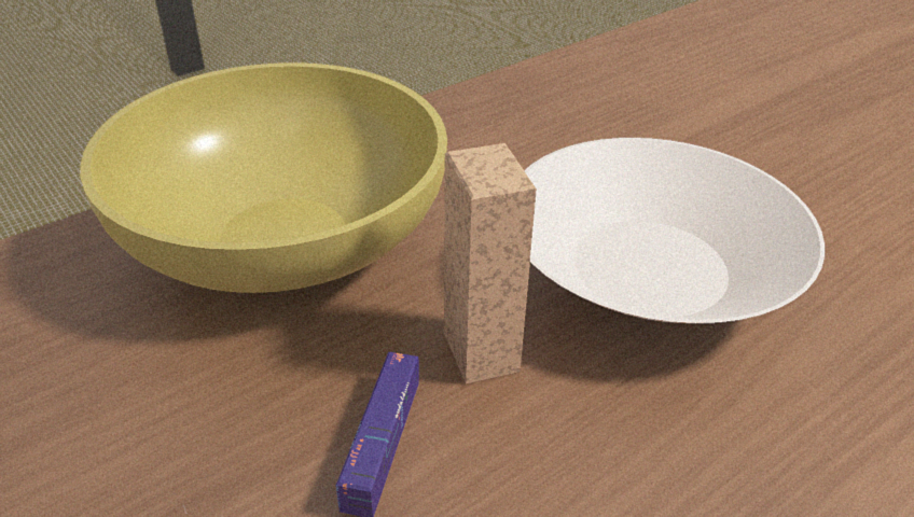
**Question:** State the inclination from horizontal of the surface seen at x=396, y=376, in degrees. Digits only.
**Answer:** 0

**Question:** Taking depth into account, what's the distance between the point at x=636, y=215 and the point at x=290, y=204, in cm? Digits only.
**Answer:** 15.0

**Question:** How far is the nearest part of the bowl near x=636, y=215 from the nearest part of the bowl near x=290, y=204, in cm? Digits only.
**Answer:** 2.6

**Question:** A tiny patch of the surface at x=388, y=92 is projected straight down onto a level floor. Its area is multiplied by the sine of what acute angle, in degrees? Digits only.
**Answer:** 3

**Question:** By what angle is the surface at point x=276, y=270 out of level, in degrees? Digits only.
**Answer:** 78

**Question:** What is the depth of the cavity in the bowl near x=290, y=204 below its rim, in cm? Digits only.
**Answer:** 4.5

